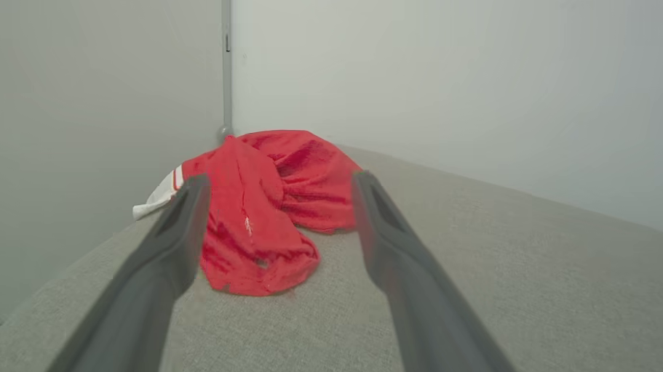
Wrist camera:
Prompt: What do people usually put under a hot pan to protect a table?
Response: A trivet

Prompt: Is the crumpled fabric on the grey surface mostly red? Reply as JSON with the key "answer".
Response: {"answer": "yes"}

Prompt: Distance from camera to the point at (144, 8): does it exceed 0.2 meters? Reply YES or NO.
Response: YES

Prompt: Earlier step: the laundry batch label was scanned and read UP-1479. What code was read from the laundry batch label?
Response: UP-1479

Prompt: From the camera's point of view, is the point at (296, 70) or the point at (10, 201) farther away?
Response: Of the point at (10, 201) and the point at (296, 70), the more remote from the camera is the point at (296, 70).

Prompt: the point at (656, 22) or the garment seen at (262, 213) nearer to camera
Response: Out of the point at (656, 22) and the garment seen at (262, 213), closest to the camera is the garment seen at (262, 213).

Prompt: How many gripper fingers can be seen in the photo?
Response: There are two gripper fingers.

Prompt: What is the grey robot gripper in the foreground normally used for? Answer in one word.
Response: Grasping

